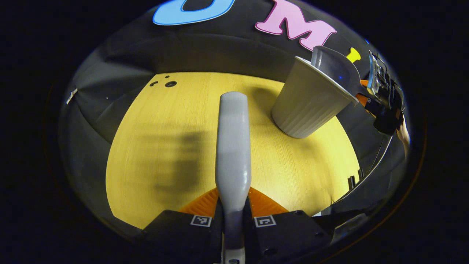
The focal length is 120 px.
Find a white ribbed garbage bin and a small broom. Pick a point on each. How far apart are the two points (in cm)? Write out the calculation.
White ribbed garbage bin: pixel (307, 102), depth ≈ 24.6 cm
Small broom: pixel (233, 146), depth ≈ 11.0 cm
Offset in the image plane ≈ 21.6 cm
Depth offset = 24.6 − 11.0 = 13.6 cm
Total distance = √(offset in the image plane² + depth offset²) = √(21.6² + 13.6²) = 25.5 cm
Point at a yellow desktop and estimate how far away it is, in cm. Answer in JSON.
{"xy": [165, 146], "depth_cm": 27.6}
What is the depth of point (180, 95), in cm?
40.3
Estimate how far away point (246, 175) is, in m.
0.100
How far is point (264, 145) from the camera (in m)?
0.341
